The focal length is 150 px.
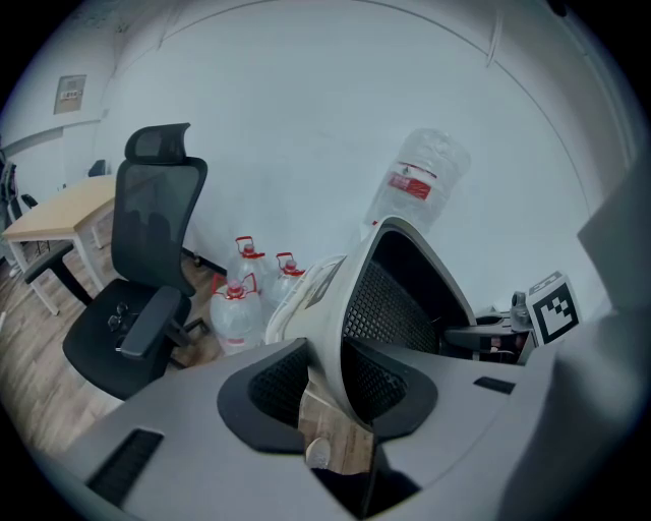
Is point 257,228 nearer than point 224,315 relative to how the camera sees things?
No

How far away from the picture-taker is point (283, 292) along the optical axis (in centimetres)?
84.4

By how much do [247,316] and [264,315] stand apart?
33.4 cm

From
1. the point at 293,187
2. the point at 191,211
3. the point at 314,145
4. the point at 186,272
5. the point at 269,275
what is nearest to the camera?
the point at 191,211

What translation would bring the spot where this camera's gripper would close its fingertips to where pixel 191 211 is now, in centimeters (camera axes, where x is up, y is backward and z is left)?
(24.4, -34.9, 51.1)

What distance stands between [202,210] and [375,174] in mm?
1187

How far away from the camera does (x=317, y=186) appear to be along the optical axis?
75.0 centimetres

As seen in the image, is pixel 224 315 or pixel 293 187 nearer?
pixel 224 315

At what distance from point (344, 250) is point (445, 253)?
60.9cm

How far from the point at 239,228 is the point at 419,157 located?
1.061 meters

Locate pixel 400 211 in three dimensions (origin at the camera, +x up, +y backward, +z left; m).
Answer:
(0.185, -0.515, -0.276)

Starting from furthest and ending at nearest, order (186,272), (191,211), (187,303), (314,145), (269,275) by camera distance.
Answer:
(186,272) → (269,275) → (314,145) → (187,303) → (191,211)

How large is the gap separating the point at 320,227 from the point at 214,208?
30.83 inches

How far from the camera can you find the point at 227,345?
26.78 inches

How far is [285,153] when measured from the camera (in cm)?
68.7

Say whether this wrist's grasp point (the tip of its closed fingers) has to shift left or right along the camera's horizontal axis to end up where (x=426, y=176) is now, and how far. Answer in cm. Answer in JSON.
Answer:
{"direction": "right", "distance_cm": 34.2}

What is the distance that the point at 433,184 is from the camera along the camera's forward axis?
0.434 metres

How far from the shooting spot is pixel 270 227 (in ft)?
2.981

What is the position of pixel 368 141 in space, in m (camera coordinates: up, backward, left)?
(0.563, -0.601, -0.206)

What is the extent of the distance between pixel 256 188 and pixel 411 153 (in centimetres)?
79.6

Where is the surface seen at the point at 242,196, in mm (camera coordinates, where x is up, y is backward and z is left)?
(400, -843, 508)

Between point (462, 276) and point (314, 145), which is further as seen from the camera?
point (462, 276)

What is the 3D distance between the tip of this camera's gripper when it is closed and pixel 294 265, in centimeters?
76.3

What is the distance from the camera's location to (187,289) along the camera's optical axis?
520 millimetres

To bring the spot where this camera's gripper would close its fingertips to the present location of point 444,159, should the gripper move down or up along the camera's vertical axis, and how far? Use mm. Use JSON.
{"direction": "up", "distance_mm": 399}

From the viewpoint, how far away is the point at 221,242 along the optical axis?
1.045m

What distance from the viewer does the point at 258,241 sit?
972 millimetres
